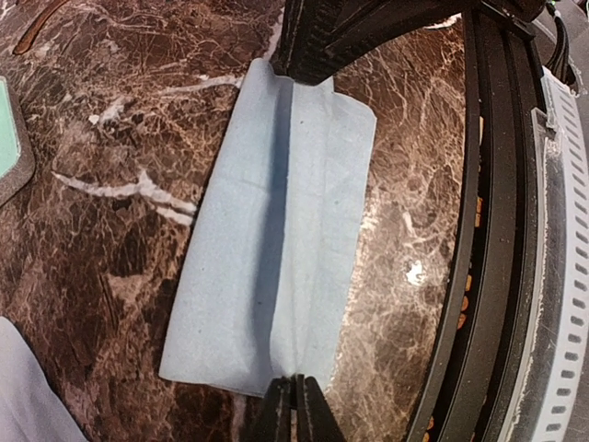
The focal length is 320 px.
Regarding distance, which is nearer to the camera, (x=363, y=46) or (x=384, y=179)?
(x=363, y=46)

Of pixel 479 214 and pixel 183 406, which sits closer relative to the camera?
pixel 183 406

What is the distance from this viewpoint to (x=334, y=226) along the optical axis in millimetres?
122

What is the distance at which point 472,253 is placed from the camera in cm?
13.1

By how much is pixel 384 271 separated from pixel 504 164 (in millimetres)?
102

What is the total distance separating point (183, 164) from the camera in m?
0.122

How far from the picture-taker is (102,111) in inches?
4.85

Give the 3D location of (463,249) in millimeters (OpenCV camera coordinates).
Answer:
(81, 12, 130)

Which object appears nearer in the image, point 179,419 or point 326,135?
point 179,419

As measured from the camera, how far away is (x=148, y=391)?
3.87 inches

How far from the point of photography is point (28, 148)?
0.346 ft

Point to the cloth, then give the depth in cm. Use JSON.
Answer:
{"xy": [299, 331], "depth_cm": 10.8}

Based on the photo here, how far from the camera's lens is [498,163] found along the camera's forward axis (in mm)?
146

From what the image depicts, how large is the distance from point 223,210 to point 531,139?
0.193 meters

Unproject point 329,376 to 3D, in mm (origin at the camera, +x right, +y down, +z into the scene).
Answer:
(16, 57, 107)

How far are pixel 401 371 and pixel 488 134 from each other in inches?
5.36

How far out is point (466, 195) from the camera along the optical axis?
0.450 ft

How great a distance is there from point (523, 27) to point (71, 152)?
0.339 meters
